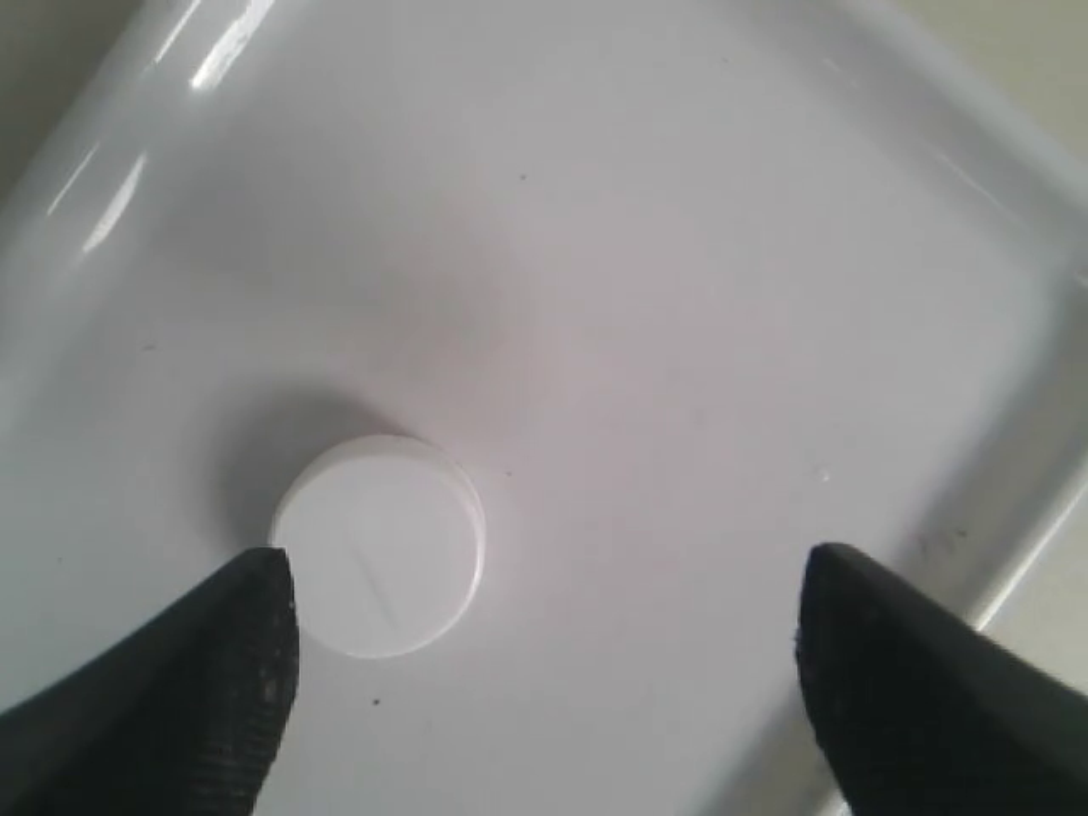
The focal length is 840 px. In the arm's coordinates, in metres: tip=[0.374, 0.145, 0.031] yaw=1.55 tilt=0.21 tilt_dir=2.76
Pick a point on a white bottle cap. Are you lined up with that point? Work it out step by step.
White bottle cap: at (379, 526)
Where the gripper would land: (527, 505)
Error right in the picture ≈ -0.028 m
Error up in the picture ≈ -0.001 m
Picture right, in the arm's axes = (cos(yaw), sin(yaw)) = (cos(1.55), sin(1.55)) = (0.021, 1.000)
Picture up, in the arm's axes = (-sin(yaw), cos(yaw)) = (-1.000, 0.021)
Move = error right × picture right + error up × picture up = -0.028 × (0.021, 1.000) + (-0.001) × (-1.000, 0.021) = (0.000, -0.028) m
New position = tip + move = (0.374, 0.145) + (0.000, -0.028) = (0.374, 0.117) m
Length of the move = √(0.000² + (-0.028)²) = 0.028 m
Lined up (within 0.02 m)? 0.028 ≥ 0.02, so no
